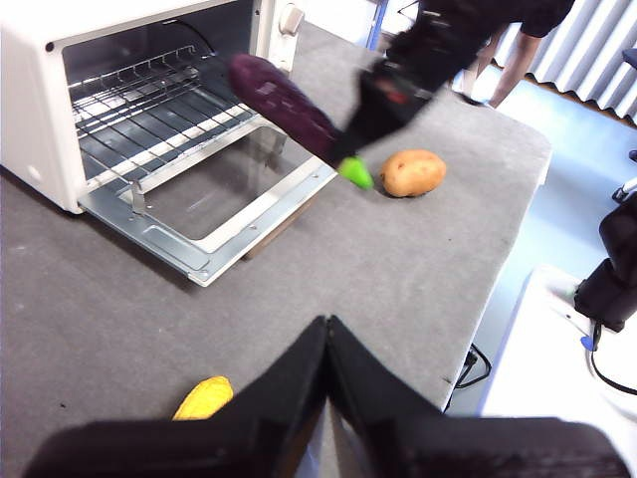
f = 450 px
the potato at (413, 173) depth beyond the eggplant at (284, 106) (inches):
7.4
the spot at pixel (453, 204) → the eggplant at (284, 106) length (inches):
12.9
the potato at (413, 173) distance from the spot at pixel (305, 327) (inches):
10.3
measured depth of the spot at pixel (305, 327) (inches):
17.5
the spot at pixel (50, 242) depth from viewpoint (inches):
17.7
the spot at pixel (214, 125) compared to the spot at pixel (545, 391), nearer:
spot at pixel (545, 391)
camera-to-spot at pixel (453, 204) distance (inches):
25.1
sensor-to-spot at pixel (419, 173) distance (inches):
23.2
